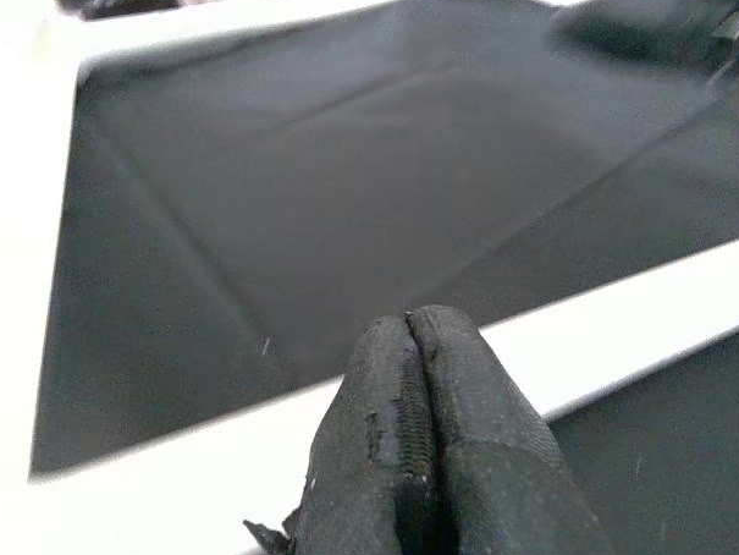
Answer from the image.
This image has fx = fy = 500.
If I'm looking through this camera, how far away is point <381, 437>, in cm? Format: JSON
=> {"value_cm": 6.2}
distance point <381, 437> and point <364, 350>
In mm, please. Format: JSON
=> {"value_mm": 20}
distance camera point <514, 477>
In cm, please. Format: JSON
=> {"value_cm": 5.9}
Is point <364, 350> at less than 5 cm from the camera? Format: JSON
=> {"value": false}
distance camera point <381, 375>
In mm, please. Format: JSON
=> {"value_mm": 72}
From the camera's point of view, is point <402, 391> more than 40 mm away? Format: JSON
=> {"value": true}
